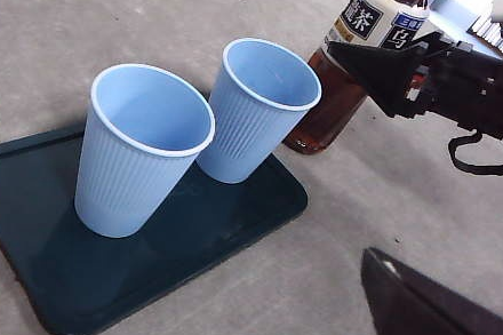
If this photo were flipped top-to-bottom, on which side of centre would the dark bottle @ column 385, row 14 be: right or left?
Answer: Right.
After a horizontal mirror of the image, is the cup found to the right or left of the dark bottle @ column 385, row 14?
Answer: Right.
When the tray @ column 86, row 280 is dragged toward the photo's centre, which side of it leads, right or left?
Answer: Right.
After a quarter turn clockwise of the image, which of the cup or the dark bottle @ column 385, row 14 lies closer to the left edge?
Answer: The cup.
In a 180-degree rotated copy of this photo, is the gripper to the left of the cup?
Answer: No.
